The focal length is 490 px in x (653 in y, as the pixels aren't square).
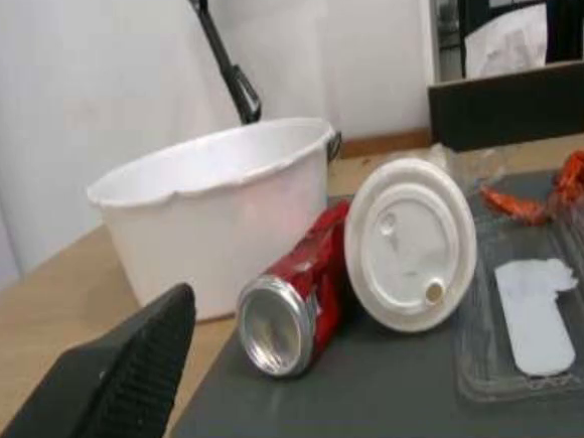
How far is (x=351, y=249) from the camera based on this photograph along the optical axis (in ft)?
1.109

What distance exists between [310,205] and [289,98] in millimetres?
491

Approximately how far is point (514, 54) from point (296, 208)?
1.559ft

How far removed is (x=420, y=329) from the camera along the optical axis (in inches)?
13.09

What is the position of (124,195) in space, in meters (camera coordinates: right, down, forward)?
(-0.162, -0.016, 0.509)

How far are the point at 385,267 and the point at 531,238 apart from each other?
0.158 meters

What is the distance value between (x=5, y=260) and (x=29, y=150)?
0.179 metres

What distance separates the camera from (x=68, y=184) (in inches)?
42.39

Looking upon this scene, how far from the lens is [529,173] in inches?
22.45

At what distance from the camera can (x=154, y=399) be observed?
4.00 inches

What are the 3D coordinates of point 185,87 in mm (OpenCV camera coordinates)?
(-191, -179, 948)

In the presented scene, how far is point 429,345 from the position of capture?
323 mm

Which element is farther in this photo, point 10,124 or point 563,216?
point 10,124

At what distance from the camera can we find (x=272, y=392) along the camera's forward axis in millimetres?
323

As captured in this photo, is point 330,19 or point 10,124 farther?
point 10,124

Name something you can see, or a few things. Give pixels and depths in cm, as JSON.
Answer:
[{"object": "white-lidded blue cup", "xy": [410, 244], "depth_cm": 32.3}, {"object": "red soda can", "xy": [298, 295], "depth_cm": 31.2}]

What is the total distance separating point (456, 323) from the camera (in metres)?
0.331

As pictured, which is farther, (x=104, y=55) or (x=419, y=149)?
(x=104, y=55)
